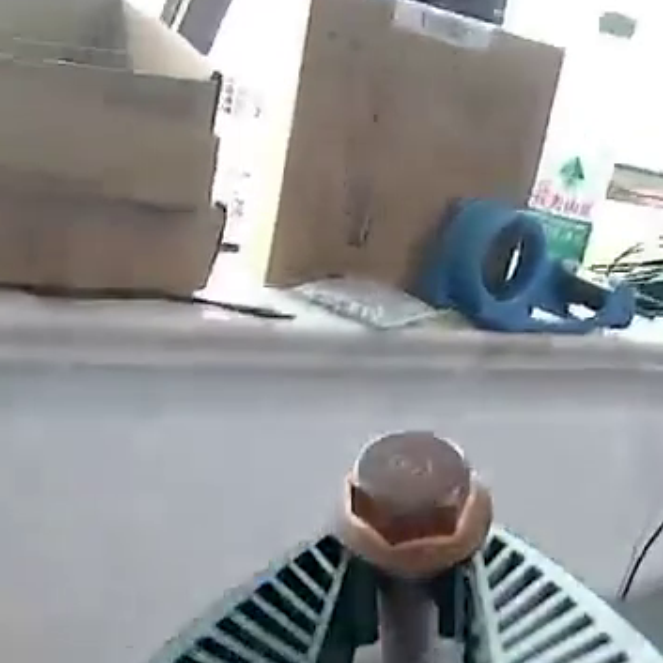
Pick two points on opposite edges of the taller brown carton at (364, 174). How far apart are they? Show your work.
Physical size ≈ 16.8 cm
Edge pixels: (336, 274), (414, 4)
Size in pixels = √((414 − 336)² + (274 − 4)²) = 281 px
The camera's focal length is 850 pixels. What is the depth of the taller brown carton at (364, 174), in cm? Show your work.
Depth = focal length × physical size ÷ size in pixels = 850 × 16.8 ÷ 281 = 50.8 cm
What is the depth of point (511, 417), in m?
0.638
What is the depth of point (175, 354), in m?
0.439
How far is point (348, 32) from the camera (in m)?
0.493
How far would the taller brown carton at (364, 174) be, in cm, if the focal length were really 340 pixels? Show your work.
Depth = focal length × physical size ÷ size in pixels = 340 × 16.8 ÷ 281 = 20.3 cm
